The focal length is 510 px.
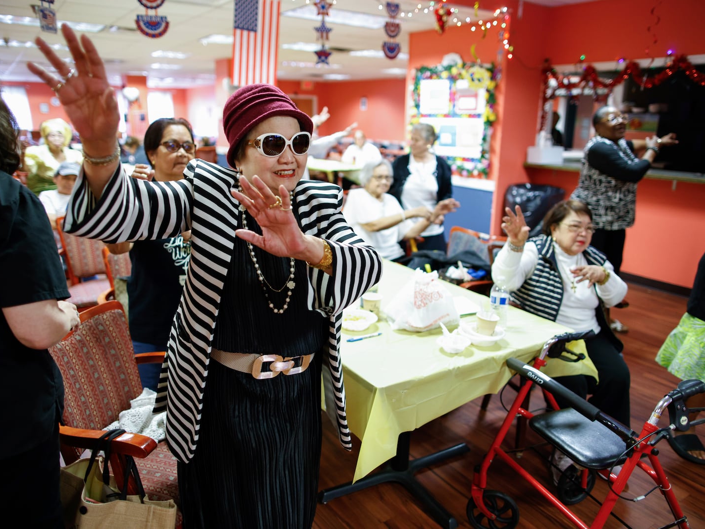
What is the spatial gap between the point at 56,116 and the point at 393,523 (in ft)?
76.0

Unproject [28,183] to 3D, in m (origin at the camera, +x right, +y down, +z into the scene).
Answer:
(-2.98, -0.75, 4.68)

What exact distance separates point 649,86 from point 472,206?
2322 mm

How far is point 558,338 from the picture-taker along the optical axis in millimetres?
2058

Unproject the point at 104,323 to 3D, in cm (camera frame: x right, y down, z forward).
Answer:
(-91, 22, 187)

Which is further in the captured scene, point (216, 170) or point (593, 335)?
point (593, 335)

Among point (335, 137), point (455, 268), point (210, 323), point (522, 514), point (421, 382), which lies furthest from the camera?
point (335, 137)

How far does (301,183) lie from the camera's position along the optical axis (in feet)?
4.10

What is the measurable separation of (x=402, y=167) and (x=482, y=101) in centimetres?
266

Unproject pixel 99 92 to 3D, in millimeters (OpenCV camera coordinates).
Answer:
(-422, -287, 847)

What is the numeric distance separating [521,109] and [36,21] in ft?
23.3

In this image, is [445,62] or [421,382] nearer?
[421,382]

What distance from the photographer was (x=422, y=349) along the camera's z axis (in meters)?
2.05

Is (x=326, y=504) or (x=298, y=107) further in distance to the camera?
(x=326, y=504)

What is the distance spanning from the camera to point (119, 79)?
18364 millimetres

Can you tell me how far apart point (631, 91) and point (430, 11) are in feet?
8.36

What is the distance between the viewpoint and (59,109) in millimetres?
20048

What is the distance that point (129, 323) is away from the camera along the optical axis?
2255 mm

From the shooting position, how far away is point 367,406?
69.9 inches

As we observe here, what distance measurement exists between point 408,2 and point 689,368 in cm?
455

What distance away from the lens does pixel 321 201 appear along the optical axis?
3.97 feet

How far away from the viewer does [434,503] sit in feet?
7.22

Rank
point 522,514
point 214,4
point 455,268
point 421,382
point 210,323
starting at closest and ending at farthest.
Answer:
point 210,323
point 421,382
point 522,514
point 455,268
point 214,4
